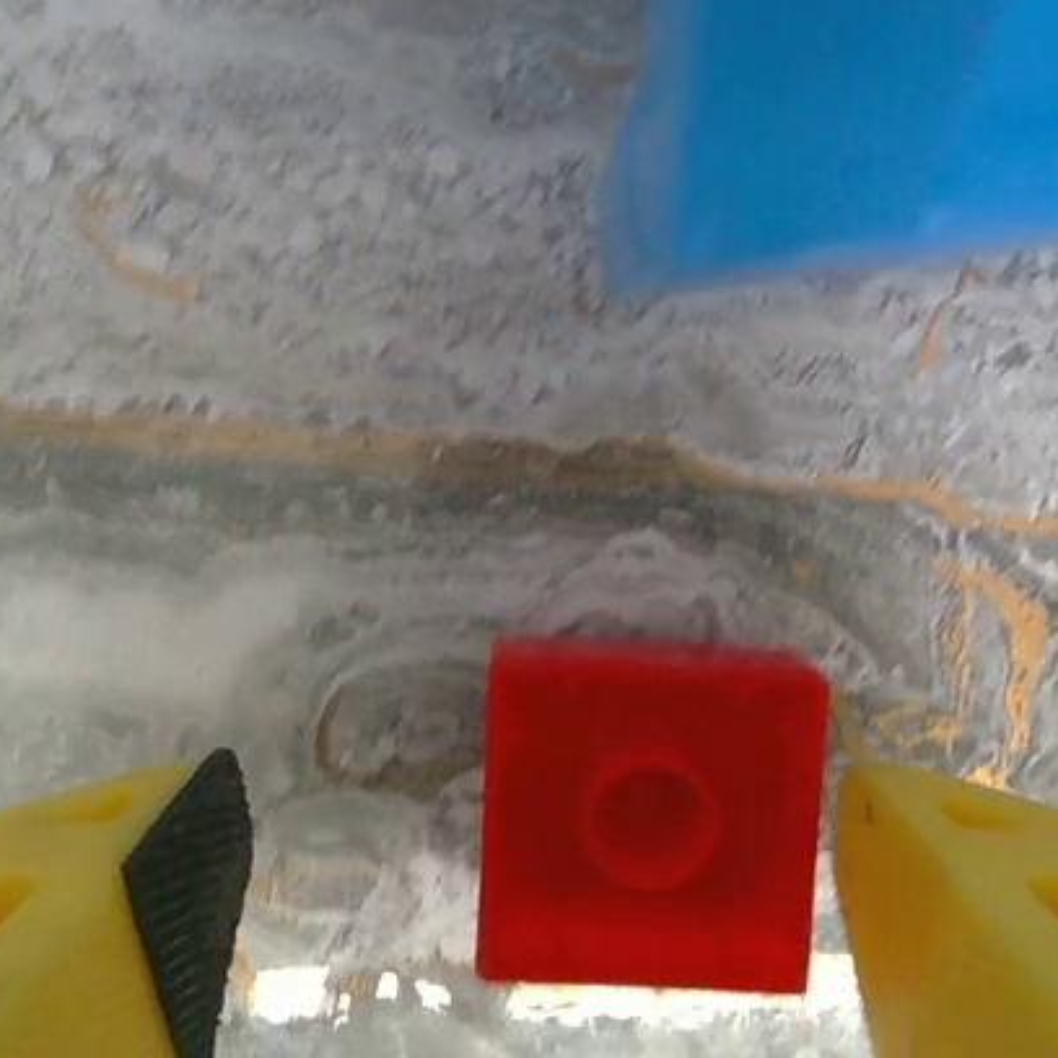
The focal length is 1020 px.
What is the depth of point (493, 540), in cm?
10.7
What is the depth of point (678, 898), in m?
0.10
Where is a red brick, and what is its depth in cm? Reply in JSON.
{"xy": [652, 812], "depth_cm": 9.6}
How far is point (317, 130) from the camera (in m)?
0.10
